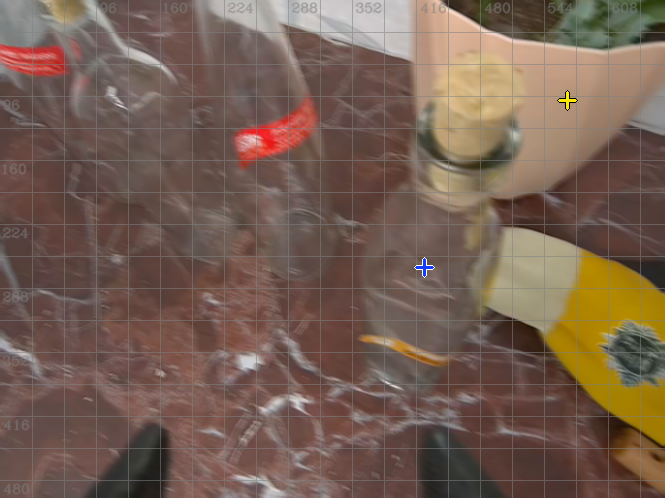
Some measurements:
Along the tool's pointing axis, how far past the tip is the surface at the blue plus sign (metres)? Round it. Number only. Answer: 0.08
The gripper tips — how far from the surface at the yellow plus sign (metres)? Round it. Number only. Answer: 0.26
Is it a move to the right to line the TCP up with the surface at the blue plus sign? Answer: yes
